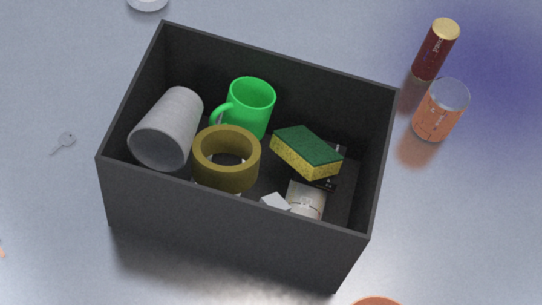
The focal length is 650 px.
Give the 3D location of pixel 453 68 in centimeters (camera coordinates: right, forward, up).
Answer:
(36.8, 131.5, 17.0)

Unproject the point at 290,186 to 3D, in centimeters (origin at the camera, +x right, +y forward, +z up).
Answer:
(3.1, 107.3, -5.6)

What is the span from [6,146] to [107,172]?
0.309 meters

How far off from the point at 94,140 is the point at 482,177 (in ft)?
2.290

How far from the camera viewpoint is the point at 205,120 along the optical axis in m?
1.172

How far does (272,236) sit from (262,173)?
22.5 cm

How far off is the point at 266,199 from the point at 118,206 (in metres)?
0.223

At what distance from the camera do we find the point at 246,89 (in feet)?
3.432

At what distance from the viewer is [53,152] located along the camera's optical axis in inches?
43.33

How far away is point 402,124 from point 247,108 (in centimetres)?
37.5

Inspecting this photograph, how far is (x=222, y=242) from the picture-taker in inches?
38.81

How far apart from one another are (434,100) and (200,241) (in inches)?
18.52

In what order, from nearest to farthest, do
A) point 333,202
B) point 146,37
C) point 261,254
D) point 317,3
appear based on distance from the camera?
point 261,254, point 333,202, point 146,37, point 317,3

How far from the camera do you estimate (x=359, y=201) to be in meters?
1.033

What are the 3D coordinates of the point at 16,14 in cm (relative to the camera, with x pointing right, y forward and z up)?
(-48.6, 124.4, 26.4)

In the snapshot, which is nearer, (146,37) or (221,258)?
(221,258)

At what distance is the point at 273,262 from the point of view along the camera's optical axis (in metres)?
0.999

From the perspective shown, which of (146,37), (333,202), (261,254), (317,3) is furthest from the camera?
(317,3)

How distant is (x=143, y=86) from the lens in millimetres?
985

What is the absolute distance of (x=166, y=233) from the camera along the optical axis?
1011 millimetres

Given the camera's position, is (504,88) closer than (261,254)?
No

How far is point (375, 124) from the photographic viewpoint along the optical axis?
1066 millimetres
